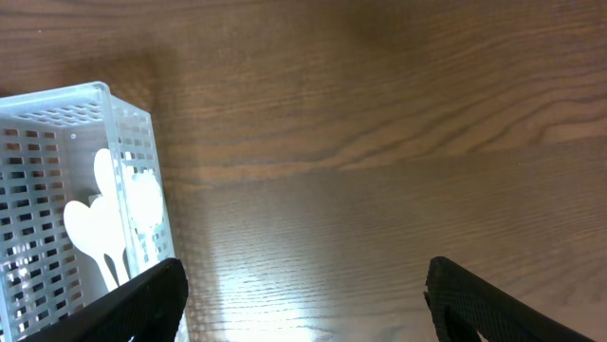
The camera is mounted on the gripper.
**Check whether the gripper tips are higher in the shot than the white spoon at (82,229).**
No

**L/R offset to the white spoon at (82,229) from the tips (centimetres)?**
Left: 23.4 centimeters

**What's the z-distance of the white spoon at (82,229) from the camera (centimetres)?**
32.6 centimeters

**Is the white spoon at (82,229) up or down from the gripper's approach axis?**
Down

